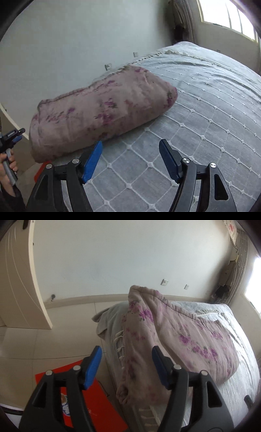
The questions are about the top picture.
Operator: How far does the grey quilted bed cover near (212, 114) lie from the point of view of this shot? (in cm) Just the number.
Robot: 25.2
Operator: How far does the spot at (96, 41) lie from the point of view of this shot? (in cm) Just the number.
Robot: 91.7
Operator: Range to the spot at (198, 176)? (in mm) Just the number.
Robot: 58
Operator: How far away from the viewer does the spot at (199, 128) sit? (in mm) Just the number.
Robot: 238
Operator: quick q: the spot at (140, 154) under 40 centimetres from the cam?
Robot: Yes
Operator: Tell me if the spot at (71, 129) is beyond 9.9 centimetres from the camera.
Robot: Yes
